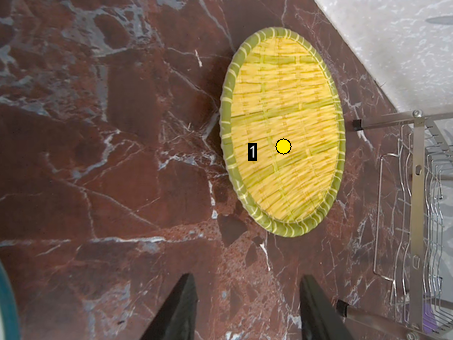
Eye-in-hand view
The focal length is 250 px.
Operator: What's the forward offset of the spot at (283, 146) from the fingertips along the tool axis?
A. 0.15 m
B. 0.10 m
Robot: A. 0.15 m
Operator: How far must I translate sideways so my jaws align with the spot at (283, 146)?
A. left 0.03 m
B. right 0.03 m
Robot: B. right 0.03 m
